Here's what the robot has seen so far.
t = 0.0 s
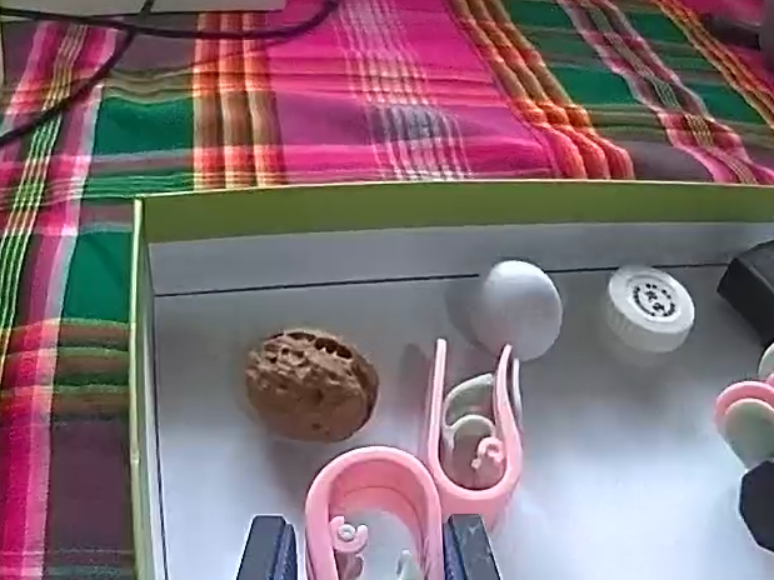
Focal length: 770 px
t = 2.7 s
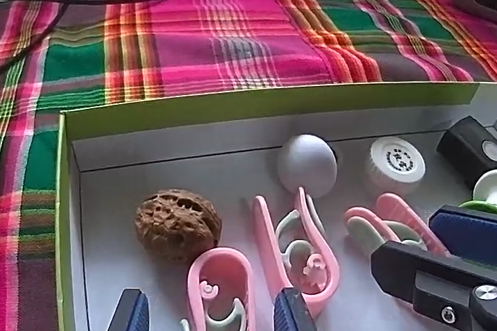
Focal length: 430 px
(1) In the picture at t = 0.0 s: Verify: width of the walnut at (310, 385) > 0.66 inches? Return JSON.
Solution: {"result": true}
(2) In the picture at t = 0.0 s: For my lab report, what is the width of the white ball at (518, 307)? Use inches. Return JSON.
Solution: {"result_in": 1.0}
